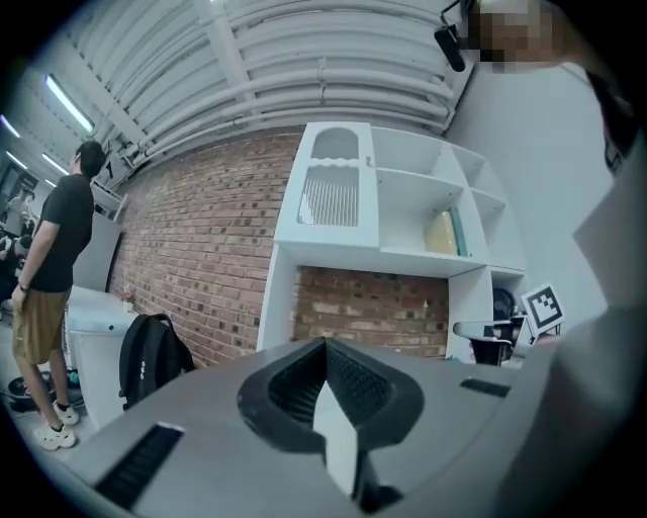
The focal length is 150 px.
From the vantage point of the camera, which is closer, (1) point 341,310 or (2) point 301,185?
(2) point 301,185

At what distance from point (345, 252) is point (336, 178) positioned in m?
0.268

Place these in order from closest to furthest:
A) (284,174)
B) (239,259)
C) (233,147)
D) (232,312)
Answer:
(232,312) → (239,259) → (284,174) → (233,147)

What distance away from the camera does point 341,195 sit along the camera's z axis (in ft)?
1.568

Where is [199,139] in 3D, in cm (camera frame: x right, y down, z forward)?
(-149.1, -145.9, 125.2)

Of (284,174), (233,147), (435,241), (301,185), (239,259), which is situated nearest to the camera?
(301,185)

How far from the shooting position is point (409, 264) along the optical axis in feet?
1.616

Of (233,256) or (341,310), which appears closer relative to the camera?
(341,310)

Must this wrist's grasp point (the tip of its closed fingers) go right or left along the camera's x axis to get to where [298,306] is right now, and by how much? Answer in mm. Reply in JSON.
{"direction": "left", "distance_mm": 122}

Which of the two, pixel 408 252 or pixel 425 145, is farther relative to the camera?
pixel 425 145

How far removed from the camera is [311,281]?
2.379 ft

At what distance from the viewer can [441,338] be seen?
1.953 feet

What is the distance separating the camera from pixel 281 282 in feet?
1.639

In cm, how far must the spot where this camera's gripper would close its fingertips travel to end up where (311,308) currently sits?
60.9

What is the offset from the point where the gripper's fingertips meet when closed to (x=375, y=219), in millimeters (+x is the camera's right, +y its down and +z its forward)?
(145, -171, 313)

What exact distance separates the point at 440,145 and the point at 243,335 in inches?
55.41

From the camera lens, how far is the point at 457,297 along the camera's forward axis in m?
0.509

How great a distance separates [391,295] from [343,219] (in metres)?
0.457

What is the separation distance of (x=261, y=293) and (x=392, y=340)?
669 millimetres

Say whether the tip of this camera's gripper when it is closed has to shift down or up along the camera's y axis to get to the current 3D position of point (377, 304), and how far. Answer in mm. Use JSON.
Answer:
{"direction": "down", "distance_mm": 154}

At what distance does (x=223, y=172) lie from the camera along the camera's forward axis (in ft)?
3.378

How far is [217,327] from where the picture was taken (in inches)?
27.06

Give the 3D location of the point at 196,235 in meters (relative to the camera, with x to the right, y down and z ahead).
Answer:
(-0.872, -0.168, 0.874)

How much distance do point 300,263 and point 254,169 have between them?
34.35 inches

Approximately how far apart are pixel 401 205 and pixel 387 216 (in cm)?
8.5

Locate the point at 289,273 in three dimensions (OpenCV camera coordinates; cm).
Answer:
(-12.7, 5.4, 57.4)

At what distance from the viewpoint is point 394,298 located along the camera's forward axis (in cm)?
67.2
